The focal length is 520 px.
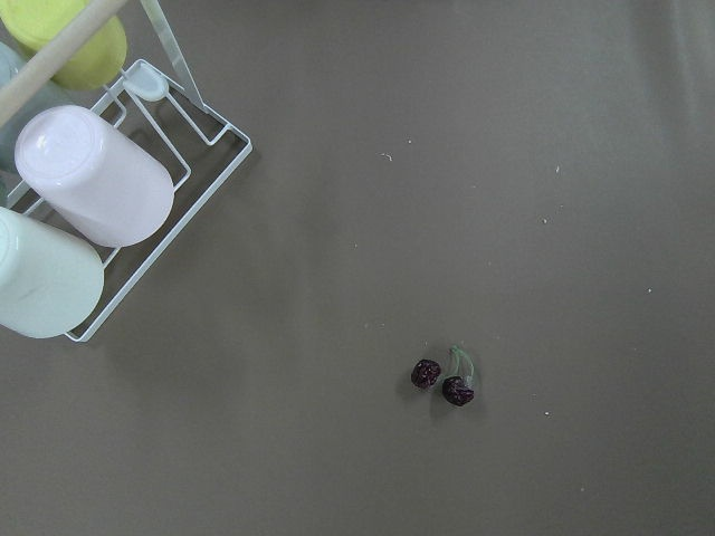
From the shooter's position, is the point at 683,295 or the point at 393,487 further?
the point at 683,295

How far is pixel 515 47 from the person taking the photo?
20.64 inches

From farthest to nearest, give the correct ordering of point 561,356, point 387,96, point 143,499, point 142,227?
point 387,96 → point 561,356 → point 143,499 → point 142,227

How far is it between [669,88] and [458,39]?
224 millimetres

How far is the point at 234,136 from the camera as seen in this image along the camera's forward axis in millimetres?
480

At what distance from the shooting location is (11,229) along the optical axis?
0.291 metres

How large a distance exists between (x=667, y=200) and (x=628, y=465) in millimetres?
254

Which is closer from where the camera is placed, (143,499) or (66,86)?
(66,86)

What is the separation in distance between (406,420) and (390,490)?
0.192 feet

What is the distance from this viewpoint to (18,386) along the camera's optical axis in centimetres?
42.6

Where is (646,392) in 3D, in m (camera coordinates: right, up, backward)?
(0.261, -0.110, -0.470)

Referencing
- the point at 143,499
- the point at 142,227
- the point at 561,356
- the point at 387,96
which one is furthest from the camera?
the point at 387,96

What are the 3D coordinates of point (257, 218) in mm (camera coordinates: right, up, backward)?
(-91, 48, -469)

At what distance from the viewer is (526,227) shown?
49.0 centimetres

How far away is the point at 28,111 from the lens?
0.329 metres

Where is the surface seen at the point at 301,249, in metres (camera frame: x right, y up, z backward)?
(-0.051, 0.019, -0.467)

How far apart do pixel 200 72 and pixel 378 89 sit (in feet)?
0.555

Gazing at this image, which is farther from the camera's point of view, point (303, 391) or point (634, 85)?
point (634, 85)

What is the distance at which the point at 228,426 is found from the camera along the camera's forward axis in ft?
1.425

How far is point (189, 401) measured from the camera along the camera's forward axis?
0.435 m

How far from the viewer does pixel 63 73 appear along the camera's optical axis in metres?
0.368

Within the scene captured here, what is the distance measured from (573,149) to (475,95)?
0.110 metres

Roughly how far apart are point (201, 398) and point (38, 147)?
9.05 inches
